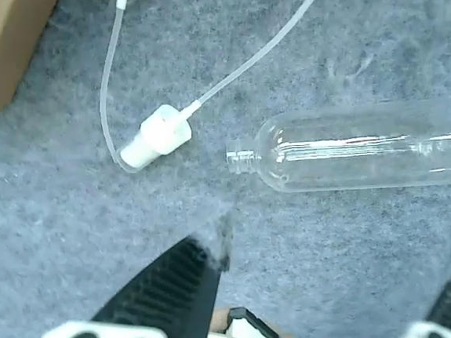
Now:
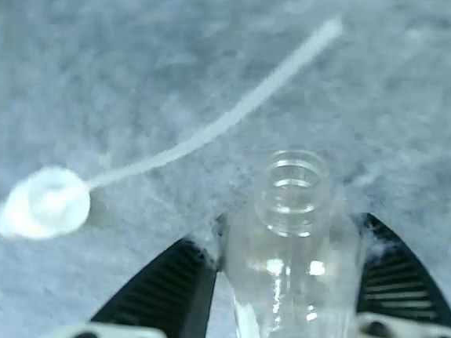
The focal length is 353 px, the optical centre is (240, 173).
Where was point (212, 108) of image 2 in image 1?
[279, 27]
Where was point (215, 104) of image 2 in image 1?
[281, 24]
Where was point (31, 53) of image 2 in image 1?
[176, 8]
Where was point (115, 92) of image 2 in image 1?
[222, 26]
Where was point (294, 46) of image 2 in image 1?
out of view
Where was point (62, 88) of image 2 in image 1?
[189, 30]
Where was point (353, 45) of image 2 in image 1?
out of view
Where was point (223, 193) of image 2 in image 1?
[283, 95]
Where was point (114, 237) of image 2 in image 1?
[199, 163]
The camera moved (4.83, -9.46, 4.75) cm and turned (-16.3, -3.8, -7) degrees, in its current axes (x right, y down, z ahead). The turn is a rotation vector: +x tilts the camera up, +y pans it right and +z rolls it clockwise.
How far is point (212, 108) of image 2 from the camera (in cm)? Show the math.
Same point in image 1: (279, 27)
Lens distortion: small
Without the rotation = (279, 27) rotated by (16.3, 3.8, 7) degrees = (340, -104)
Parallax in y = -104 - 108 = -212 px
Pixels from centre = -104 - 173 = -277 px
Depth = (focal length * move down - pixels from centre * move ahead) / parallax = (353 * (-9.46) - (-277) * 4.75) / (-212) = (-3339.38 - (-1315.75)) / (-212) = -2023.63 / (-212) = 9.5 cm
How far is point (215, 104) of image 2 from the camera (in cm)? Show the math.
Same point in image 1: (281, 24)
Lens distortion: small
Without the rotation = (281, 24) rotated by (16.3, 3.8, 7) degrees = (344, -108)
Parallax in y = -108 - 104 = -212 px
Pixels from centre = -108 - 173 = -281 px
Depth = (focal length * move down - pixels from centre * move ahead) / parallax = (353 * (-9.46) - (-281) * 4.75) / (-212) = (-3339.38 - (-1334.75)) / (-212) = -2004.63 / (-212) = 9.5 cm
